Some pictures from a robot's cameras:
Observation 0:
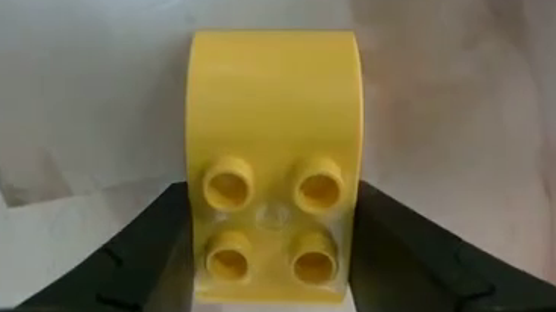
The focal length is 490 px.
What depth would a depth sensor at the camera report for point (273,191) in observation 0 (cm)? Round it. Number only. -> 9
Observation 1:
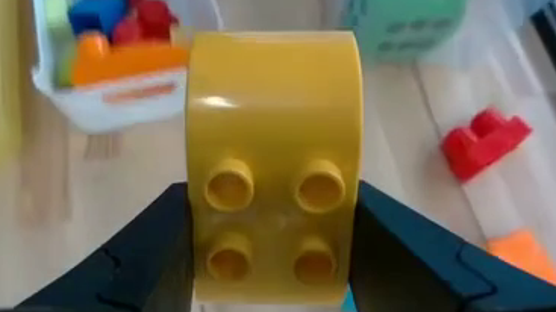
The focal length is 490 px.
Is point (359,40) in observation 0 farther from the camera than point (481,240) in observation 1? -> No
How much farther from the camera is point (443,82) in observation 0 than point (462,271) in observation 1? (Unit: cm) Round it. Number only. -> 4
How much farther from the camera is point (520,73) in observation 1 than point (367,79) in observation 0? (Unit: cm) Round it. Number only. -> 38
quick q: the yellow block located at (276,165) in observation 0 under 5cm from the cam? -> No
